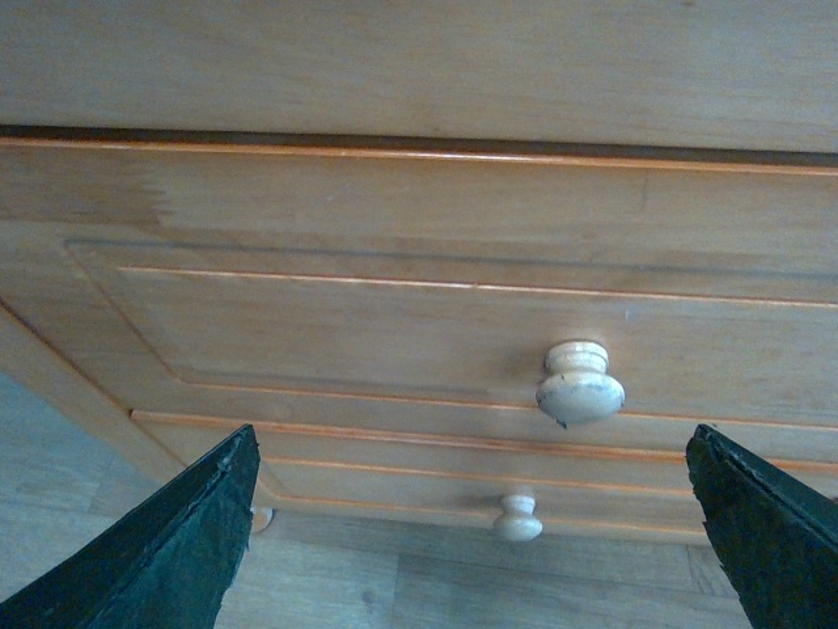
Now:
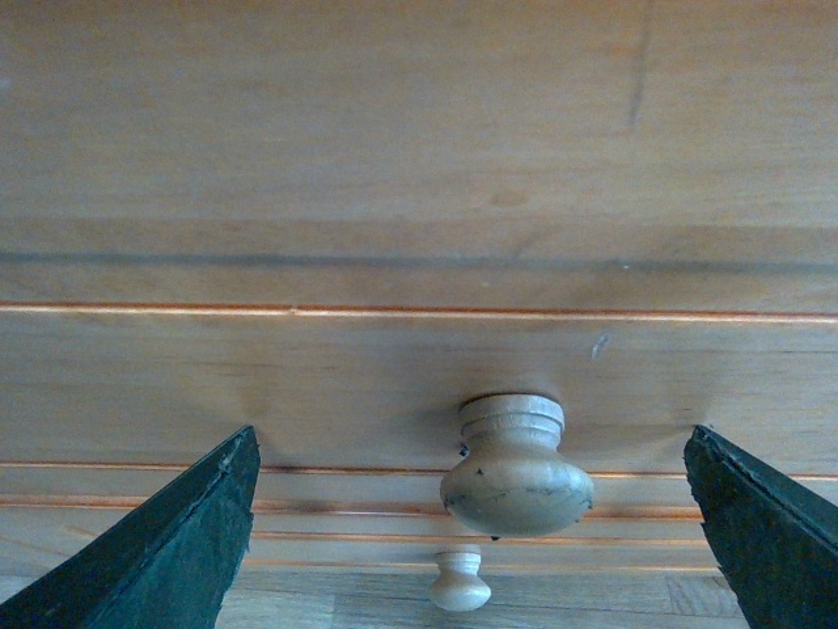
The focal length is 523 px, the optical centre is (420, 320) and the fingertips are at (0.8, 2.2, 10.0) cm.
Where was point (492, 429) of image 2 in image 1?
[568, 359]
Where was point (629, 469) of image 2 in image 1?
[646, 409]
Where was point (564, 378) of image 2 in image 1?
[609, 332]
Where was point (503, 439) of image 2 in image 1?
[573, 364]
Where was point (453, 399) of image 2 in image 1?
[544, 344]
